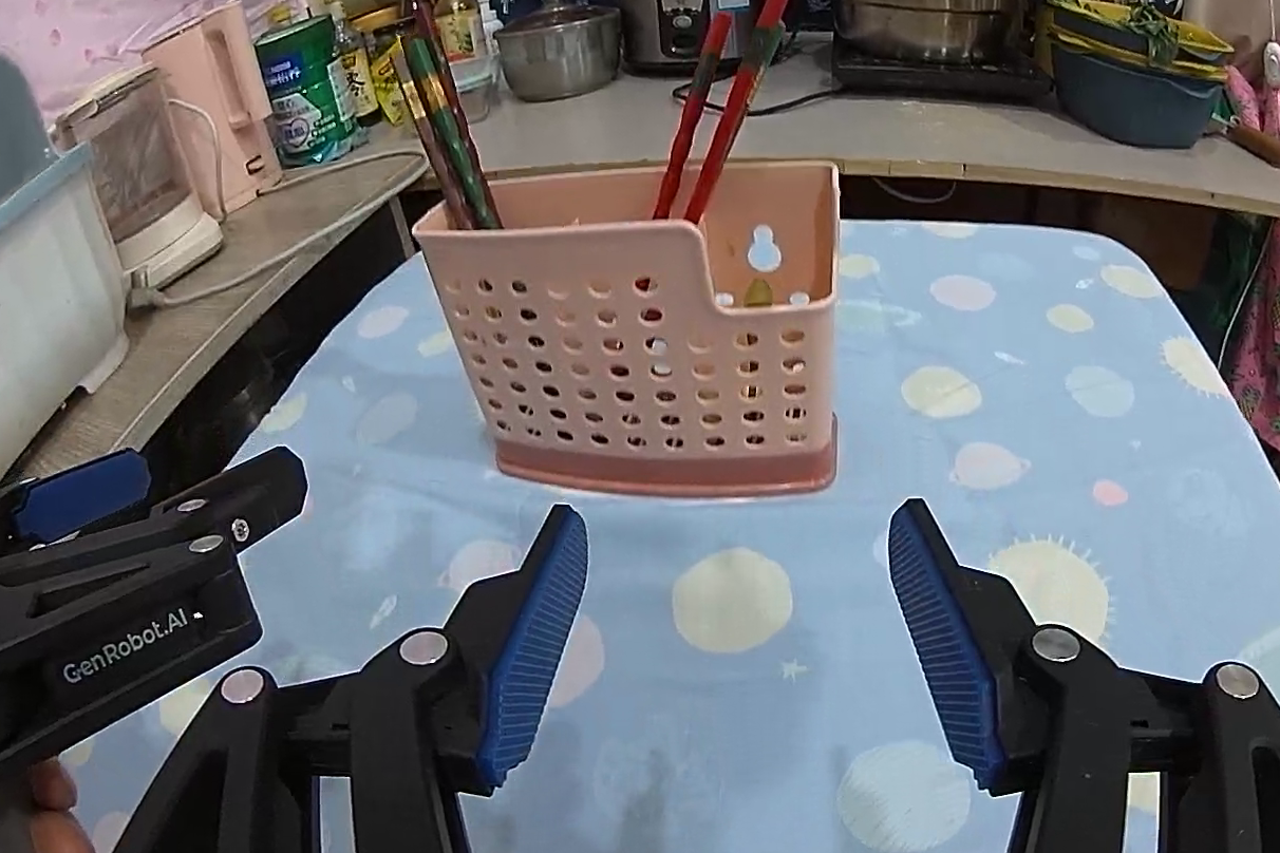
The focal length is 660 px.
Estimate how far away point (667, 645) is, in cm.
25.6
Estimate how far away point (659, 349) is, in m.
0.276
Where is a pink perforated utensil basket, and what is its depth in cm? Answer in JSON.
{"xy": [625, 355], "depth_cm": 27.8}
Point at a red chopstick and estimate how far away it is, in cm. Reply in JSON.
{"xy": [719, 21], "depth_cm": 26.6}
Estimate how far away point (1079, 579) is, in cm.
25.8
